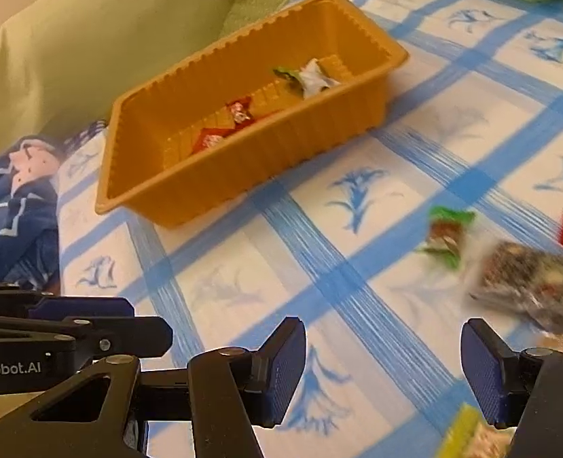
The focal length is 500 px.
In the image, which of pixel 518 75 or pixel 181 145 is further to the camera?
pixel 181 145

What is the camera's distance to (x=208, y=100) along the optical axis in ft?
1.79

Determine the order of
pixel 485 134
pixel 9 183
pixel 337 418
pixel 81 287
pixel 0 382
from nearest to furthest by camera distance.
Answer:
pixel 0 382, pixel 337 418, pixel 485 134, pixel 81 287, pixel 9 183

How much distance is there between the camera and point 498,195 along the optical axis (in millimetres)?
317

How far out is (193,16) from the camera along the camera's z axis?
1364 millimetres

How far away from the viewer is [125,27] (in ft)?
4.29

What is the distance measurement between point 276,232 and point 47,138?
3.662 ft

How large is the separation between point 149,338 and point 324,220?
180 mm

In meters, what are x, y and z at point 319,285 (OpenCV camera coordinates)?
(0.025, 0.037, 0.335)

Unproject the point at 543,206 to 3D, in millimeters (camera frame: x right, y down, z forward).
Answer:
(166, -13, 293)

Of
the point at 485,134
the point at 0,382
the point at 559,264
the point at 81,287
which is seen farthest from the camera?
the point at 81,287

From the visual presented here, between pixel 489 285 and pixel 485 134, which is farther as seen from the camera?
pixel 485 134

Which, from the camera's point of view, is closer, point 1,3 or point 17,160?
point 17,160

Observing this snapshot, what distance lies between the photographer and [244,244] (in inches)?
15.45

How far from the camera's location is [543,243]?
0.28 m

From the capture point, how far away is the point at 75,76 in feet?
4.28

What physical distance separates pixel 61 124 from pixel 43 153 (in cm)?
22.0

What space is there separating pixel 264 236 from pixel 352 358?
0.13 metres

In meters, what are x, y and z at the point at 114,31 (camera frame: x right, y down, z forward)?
(-0.488, -0.535, 1.299)

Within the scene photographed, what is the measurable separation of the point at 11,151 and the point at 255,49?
0.99 meters

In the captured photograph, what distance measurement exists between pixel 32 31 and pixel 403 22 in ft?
3.73

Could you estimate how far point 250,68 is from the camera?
0.54 m

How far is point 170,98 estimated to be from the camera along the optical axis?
541 millimetres
